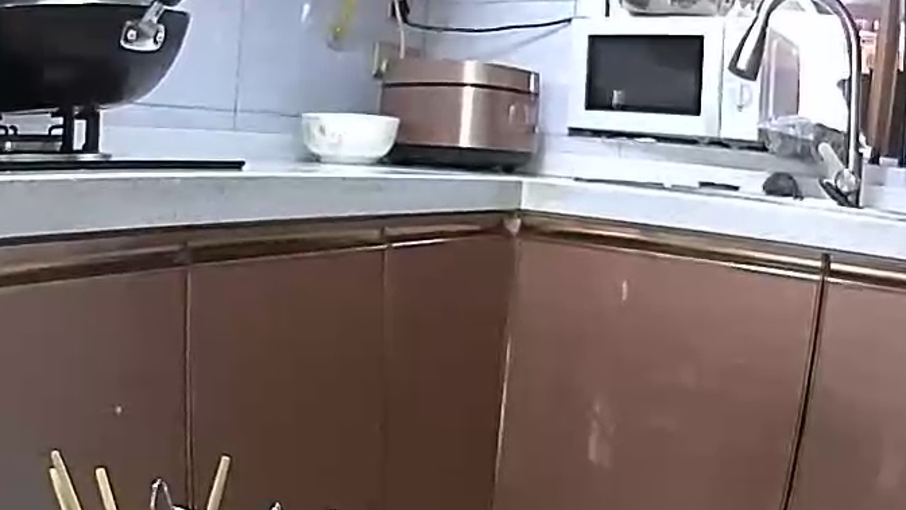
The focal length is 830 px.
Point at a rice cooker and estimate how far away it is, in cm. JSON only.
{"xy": [464, 109], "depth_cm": 154.0}
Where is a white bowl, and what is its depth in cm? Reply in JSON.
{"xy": [351, 134], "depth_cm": 144.0}
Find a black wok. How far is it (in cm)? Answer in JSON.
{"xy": [50, 41], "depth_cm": 75.4}
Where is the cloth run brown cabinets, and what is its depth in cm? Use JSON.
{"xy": [7, 405], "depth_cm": 57.1}
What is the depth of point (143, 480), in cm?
69.6
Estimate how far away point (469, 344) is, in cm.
114.6
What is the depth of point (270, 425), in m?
0.831
